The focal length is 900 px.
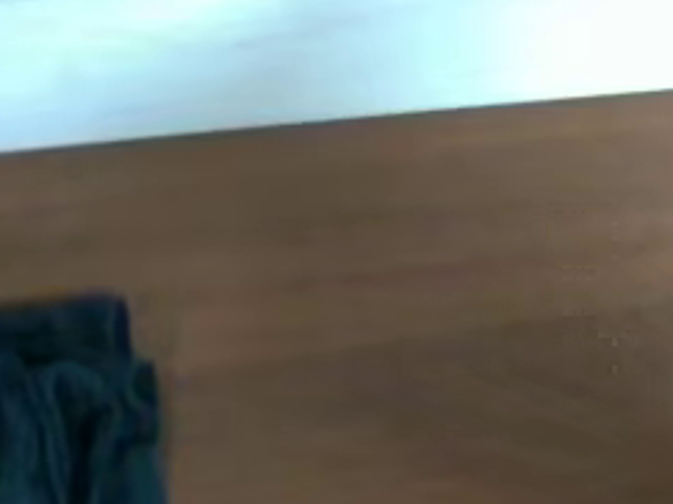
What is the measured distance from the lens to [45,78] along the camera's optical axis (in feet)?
1.659

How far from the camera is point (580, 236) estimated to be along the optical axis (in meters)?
0.526

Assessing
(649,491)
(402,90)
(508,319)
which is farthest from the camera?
(402,90)

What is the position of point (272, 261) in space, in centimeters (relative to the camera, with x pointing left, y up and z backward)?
(3.4, -0.6, -51.6)

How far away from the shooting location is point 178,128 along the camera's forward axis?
555mm

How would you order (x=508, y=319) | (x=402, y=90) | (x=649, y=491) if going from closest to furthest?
(x=649, y=491) < (x=508, y=319) < (x=402, y=90)

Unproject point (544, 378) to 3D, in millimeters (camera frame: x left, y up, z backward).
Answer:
(-115, -69, -483)

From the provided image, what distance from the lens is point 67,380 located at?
0.432 meters

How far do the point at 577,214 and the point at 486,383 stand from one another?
12.5 cm

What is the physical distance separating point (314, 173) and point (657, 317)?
218mm

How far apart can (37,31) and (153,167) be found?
0.326 feet

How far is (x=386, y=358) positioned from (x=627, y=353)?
0.136 m

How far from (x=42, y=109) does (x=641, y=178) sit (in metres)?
0.349

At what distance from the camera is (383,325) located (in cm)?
49.7

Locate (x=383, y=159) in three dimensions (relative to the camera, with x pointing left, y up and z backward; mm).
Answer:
(-30, 55, -551)

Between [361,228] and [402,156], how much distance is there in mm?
56

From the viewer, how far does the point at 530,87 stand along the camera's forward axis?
56.4 cm

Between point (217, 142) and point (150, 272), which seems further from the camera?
point (217, 142)

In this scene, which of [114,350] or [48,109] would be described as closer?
[114,350]

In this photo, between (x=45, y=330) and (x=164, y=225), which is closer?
(x=45, y=330)

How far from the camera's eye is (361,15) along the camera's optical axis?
1.614 ft

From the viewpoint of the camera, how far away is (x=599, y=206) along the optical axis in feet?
1.762

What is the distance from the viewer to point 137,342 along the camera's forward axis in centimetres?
49.1
